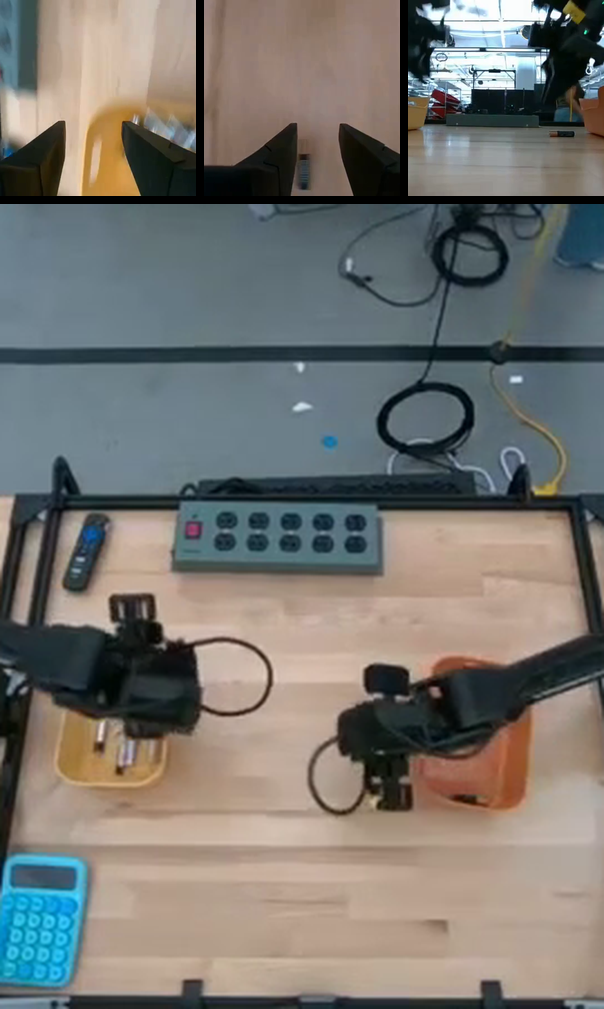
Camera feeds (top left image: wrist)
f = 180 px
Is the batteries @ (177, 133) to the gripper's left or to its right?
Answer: right
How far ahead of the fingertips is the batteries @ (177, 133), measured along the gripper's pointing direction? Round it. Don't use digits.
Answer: seven centimetres
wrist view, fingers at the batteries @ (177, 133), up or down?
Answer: down
